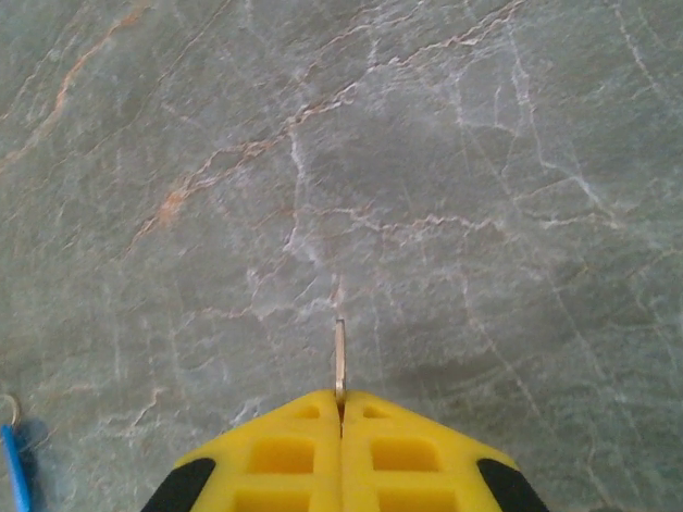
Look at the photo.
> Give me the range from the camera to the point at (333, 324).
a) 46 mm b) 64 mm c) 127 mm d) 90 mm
c) 127 mm
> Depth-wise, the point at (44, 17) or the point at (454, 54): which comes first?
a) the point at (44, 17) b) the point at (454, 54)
b) the point at (454, 54)
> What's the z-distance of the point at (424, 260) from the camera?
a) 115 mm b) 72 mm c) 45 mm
a) 115 mm
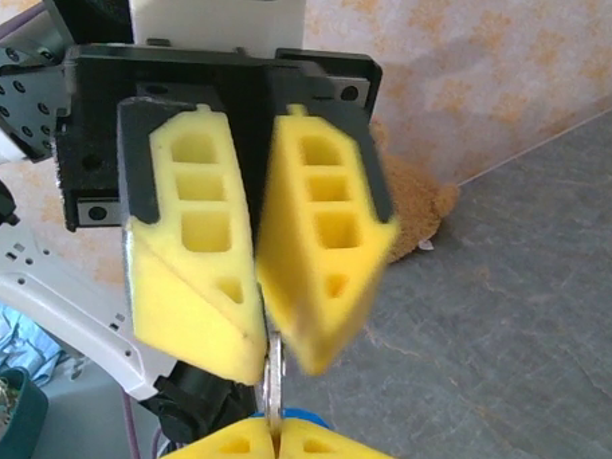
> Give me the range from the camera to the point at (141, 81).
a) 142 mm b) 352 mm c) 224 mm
a) 142 mm
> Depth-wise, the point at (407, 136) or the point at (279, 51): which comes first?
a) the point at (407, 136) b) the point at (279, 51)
b) the point at (279, 51)
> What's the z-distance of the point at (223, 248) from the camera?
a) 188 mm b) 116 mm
b) 116 mm
